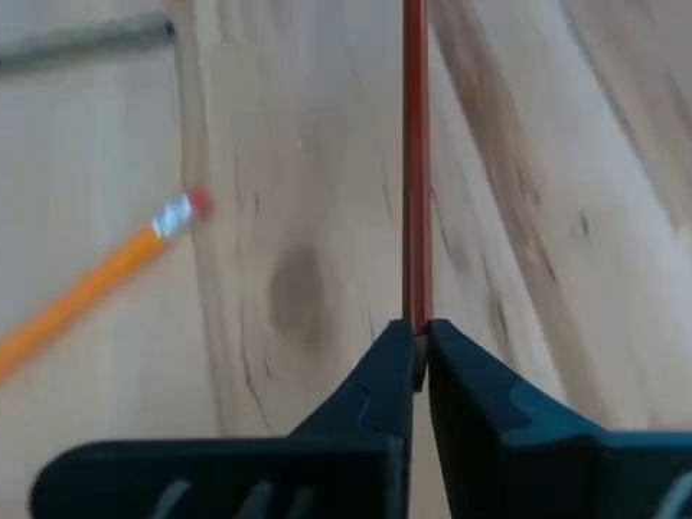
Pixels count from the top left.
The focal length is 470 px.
Tell me how far into the scene the spot at pixel (594, 245) sits, measured from the camera. Answer: 12.7 cm
What's the camera depth reading for the spot at pixel (528, 411)? Answer: 6.3 cm
depth of the spot at pixel (590, 147) Answer: 13.7 cm
How far back from the lens is the spot at pixel (661, 371)? Answer: 11.2 cm
Give me the range from the camera to the spot at pixel (539, 293). Answer: 12.6 cm
What's the straight distance from the spot at pixel (528, 411) over to the spot at pixel (163, 257)? Answer: 12.7 cm
